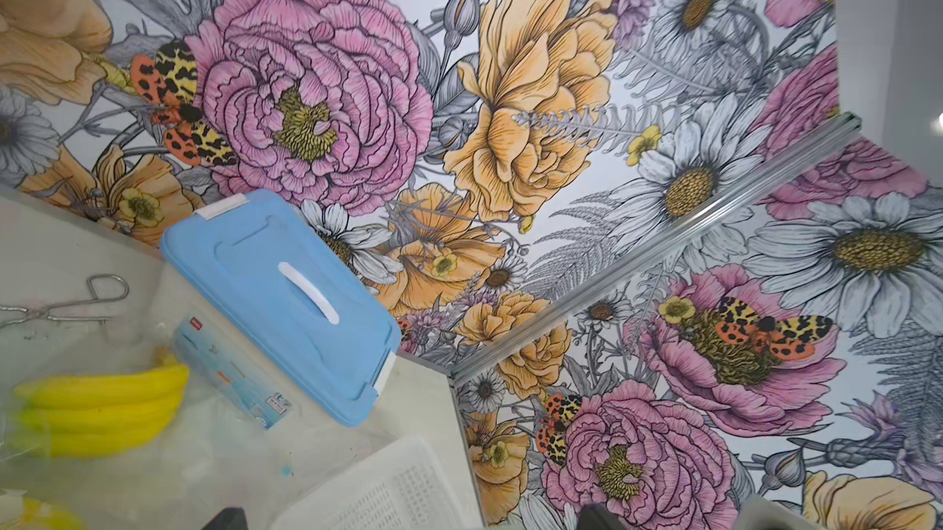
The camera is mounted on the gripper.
Q1. Judging by the image, how wide do you think the banana is?
Options: 0.094m | 0.057m
A1. 0.094m

Q2. Which is the far one, the white basket or the blue-lidded box?
Options: the white basket | the blue-lidded box
A2. the white basket

